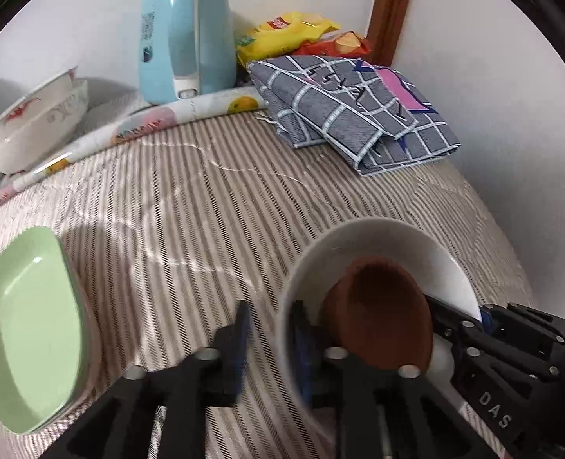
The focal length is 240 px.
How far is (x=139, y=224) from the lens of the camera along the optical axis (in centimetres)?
17.4

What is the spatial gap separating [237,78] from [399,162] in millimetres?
268

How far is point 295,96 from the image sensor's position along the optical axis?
0.716 feet

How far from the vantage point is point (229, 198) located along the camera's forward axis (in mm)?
199

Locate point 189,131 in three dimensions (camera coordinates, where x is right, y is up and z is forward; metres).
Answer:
(-0.108, 0.118, 0.252)

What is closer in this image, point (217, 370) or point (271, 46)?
point (217, 370)

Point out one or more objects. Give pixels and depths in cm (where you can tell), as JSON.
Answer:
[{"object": "blue kettle", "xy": [190, 38]}, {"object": "smaller brown bowl", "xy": [381, 311], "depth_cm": 11.9}, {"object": "green rectangular plate", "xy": [26, 327]}, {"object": "white bowl", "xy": [370, 248], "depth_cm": 13.6}, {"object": "folded grey checked cloth", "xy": [351, 111], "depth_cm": 19.9}]

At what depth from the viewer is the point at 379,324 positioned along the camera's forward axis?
11.5cm

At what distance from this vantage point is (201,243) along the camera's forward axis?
0.172 metres

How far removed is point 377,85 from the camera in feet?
0.902

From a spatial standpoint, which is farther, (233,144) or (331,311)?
(233,144)

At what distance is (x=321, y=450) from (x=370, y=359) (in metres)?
0.073

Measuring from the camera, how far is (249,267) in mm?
166

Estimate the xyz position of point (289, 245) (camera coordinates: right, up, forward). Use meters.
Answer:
(0.005, -0.012, 0.181)

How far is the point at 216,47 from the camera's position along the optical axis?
0.238 meters

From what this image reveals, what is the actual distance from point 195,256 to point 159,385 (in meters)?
0.115

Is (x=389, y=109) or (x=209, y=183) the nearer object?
(x=209, y=183)

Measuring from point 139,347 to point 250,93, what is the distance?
0.288m
